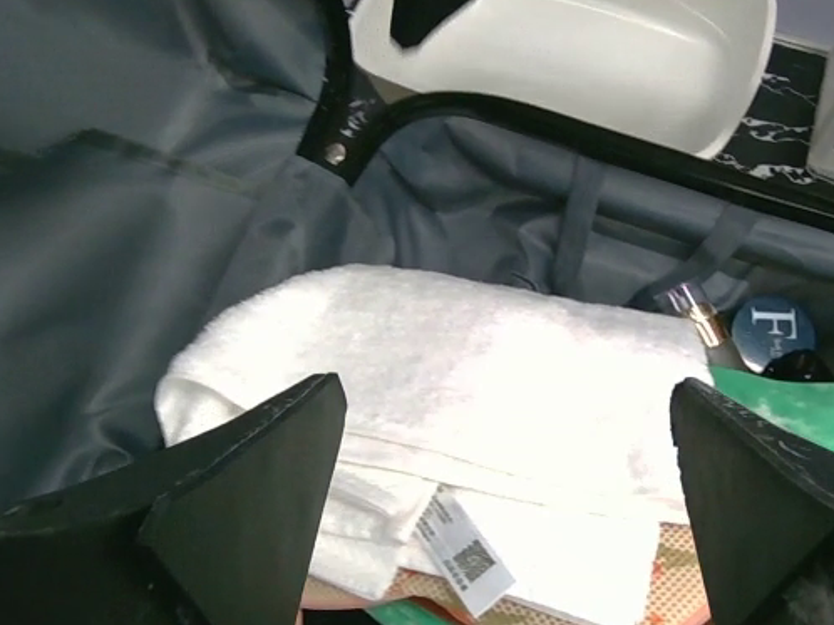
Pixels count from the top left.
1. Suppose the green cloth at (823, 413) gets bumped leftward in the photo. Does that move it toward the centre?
Yes
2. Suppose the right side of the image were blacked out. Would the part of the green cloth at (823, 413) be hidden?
Yes
